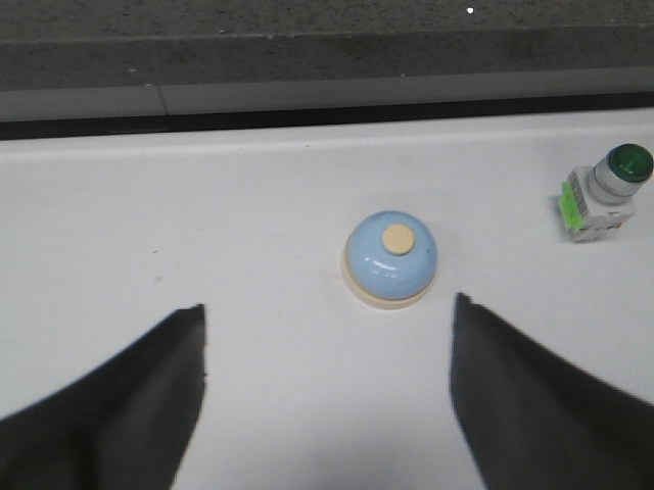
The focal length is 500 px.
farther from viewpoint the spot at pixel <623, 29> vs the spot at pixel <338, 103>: the spot at pixel <338, 103>
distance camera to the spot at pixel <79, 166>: 36.8 centimetres
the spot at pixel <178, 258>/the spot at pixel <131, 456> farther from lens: the spot at pixel <178, 258>
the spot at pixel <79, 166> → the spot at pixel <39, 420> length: 33.8 centimetres
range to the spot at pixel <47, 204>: 35.3 centimetres
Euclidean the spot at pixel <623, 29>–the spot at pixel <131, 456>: 36.6 centimetres
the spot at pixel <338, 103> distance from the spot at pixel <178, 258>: 16.9 centimetres
